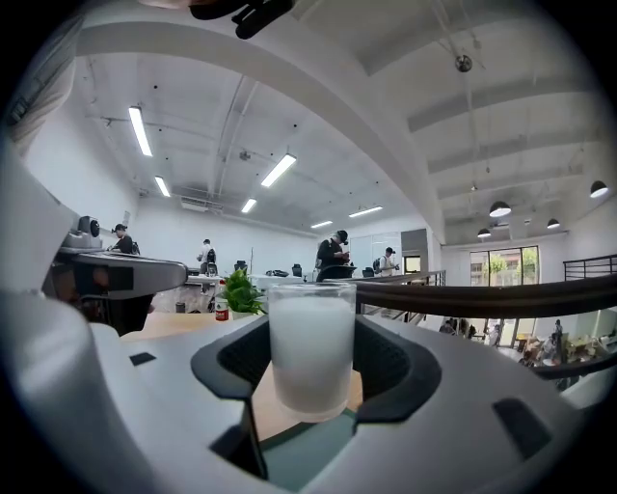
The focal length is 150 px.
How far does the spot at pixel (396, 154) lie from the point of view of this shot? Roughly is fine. Maybe 1.28 metres.
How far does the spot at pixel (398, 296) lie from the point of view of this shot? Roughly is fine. Maybe 0.41 metres.
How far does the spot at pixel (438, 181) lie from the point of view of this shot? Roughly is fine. Maybe 3.28 metres.
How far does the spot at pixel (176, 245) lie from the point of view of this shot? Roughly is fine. Maybe 4.24 metres.
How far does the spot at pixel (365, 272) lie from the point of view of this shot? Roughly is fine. Maybe 5.26 metres.
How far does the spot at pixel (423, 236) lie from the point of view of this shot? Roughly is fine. Maybe 4.20 metres.
